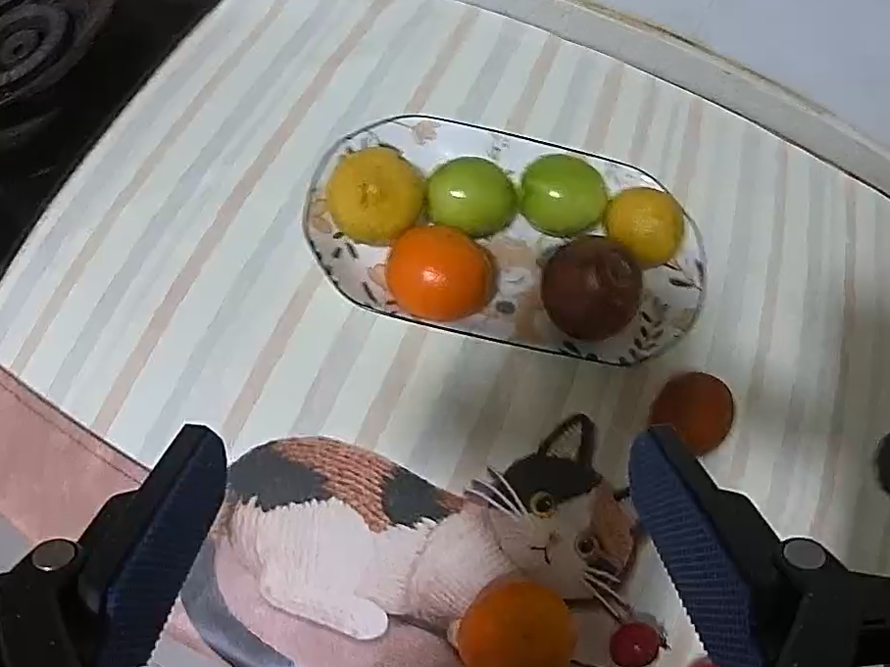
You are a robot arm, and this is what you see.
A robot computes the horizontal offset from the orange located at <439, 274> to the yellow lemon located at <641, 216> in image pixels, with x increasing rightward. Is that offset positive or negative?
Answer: positive
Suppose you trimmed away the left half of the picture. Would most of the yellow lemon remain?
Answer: yes
